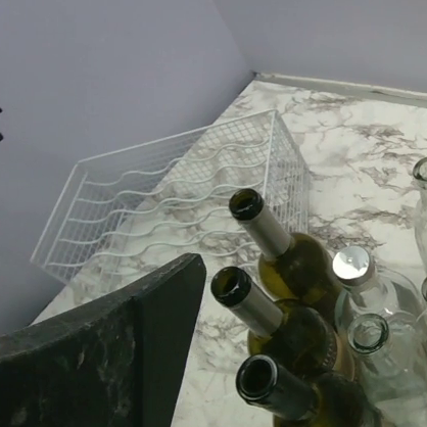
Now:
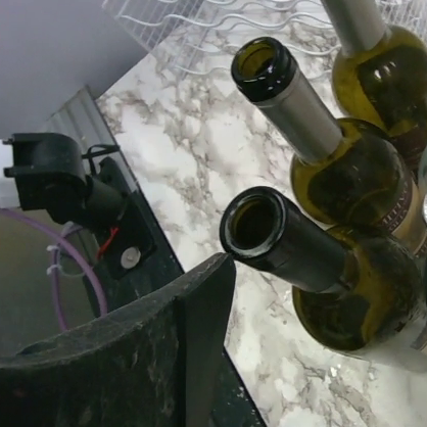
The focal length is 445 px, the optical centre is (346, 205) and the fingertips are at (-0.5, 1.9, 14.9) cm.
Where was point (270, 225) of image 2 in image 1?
[268, 377]
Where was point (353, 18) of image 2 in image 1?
[270, 238]
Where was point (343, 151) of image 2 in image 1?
[284, 323]
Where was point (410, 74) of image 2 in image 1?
[312, 260]
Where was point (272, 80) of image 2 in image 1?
[239, 292]
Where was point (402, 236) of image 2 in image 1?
[339, 369]
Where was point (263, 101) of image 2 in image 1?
[234, 305]
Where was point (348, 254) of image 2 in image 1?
[311, 389]
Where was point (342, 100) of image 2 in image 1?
[271, 289]
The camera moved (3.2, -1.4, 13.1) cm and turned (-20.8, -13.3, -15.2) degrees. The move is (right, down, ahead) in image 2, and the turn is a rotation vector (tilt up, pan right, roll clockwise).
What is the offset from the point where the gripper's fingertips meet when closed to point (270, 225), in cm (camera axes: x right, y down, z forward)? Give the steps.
Same point in image 1: (268, 377)
Lens distortion: small
Corrected for the turn = (268, 377) rotated by (20.8, 13.3, 15.2) degrees = (355, 196)
Parallax in x = 355 - 270 = 85 px
Pixels from centre = 355 - 346 = 9 px
Depth = (focal length · move right - pixels from centre · move ahead) / parallax = (445 · 3.2 - 9 · 13.1) / 85 = (1424 - 117.9) / 85 = 1306.1 / 85 = 15.4 cm
Right of the camera = (x - centre x) · depth / focal length = (270 - 346) · 15.4 / 445 = -2.6 cm
Down from the camera = (y - centre y) · depth / focal length = (225 - 205) · 15.4 / 445 = 0.7 cm
Offset = (right, down, depth) - fingertips = (-2.6, 0.7, 15.4) - (-0.5, 1.9, 14.9) = (-2.1, -1.2, 0.5) cm
Would closing now pinch that exact spot? maybe
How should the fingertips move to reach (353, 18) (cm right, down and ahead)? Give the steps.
Same point in image 1: (270, 238)
Lens distortion: small
Corrected for the turn = (270, 238) rotated by (20.8, 13.3, 15.2) degrees = (389, 66)
Parallax in y = 66 - 18 = 48 px
Pixels from centre = 66 - 205 = -139 px
Depth = (focal length · move down - pixels from centre · move ahead) / parallax = (445 · (-1.4) - (-139) · 13.1) / 48 = (-623 - (-1820.9)) / 48 = 1197.9 / 48 = 25.0 cm
Right of the camera = (x - centre x) · depth / focal length = (353 - 346) · 25.0 / 445 = 0.4 cm
Down from the camera = (y - centre y) · depth / focal length = (18 - 205) · 25.0 / 445 = -10.5 cm
Offset = (right, down, depth) - fingertips = (0.4, -10.5, 25.0) - (-0.5, 1.9, 14.9) = (0.9, -12.4, 10.1) cm
Would closing now pinch that exact spot? no
